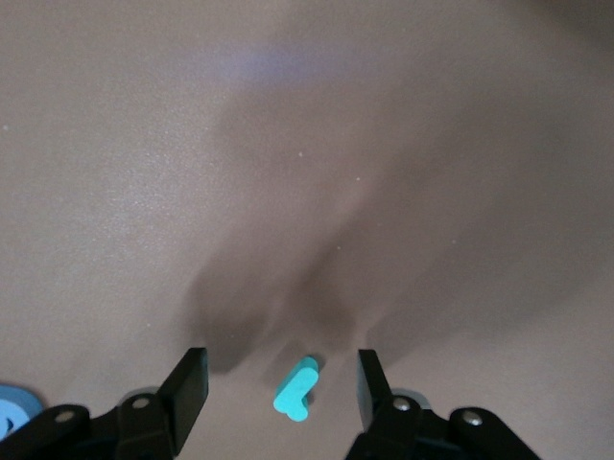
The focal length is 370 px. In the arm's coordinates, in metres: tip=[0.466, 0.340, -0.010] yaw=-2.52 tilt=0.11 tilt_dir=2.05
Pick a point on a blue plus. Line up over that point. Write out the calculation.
Blue plus: pixel (291, 395)
Spot straight below the gripper: (284, 366)
Offset right in the picture ≈ 0.003 m
Offset up in the picture ≈ -0.008 m
Picture right, in the arm's axes = (cos(yaw), sin(yaw)) = (cos(-2.52), sin(-2.52)) = (-0.813, -0.582)
Picture up, in the arm's axes = (-sin(yaw), cos(yaw)) = (0.582, -0.813)
Move = offset right × picture right + offset up × picture up = 0.003 × (-0.813, -0.582) + (-0.008) × (0.582, -0.813) = (-0.007, 0.005) m
Target = tip + move = (0.466, 0.340) + (-0.007, 0.005) = (0.459, 0.345) m
Length of the move = √((-0.007)² + 0.005²) = 0.009 m
Already lined up (within 0.02 m)? 0.009 < 0.02, so yes
